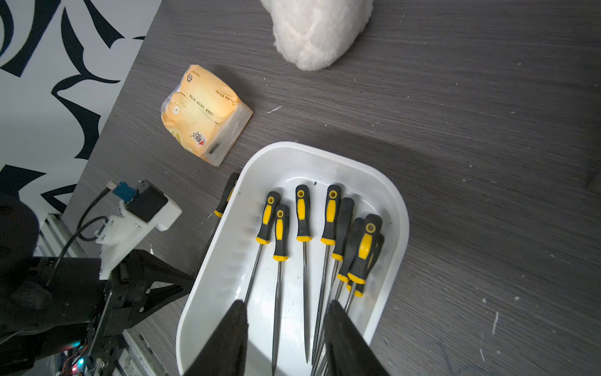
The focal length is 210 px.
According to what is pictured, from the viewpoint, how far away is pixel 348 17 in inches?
8.18

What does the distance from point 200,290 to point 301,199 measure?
139 mm

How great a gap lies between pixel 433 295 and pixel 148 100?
1.877 feet

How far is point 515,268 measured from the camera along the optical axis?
173 millimetres

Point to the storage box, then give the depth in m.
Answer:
[400, 234], 0.155 m

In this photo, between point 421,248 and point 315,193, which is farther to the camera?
point 315,193

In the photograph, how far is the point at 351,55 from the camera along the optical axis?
0.893 ft

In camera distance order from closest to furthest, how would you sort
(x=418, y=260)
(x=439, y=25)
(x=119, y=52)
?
(x=418, y=260), (x=439, y=25), (x=119, y=52)

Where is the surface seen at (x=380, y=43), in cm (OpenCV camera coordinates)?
(11.3, -16.9, 26.0)

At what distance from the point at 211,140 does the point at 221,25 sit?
254mm

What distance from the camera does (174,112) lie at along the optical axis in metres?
0.325

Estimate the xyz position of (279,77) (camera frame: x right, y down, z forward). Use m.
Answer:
(-0.014, -0.155, 0.313)

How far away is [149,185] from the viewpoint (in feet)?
0.726

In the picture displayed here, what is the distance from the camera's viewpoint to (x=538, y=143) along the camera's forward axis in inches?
7.18

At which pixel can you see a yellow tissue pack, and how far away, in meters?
(201,114), 0.302 meters

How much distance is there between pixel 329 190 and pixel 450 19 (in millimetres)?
222

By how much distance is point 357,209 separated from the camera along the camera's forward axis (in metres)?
0.226

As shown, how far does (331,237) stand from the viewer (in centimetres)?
22.5

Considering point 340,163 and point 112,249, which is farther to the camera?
point 112,249
